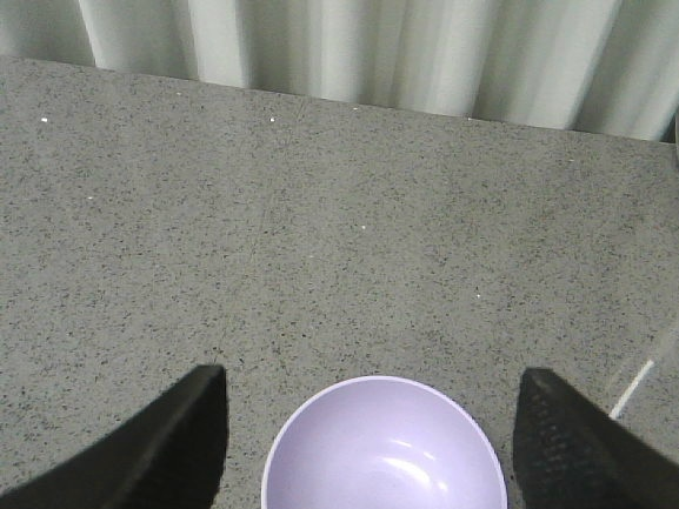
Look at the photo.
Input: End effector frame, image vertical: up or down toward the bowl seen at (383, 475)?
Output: Down.
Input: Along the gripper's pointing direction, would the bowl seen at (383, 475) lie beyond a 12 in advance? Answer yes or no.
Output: No.
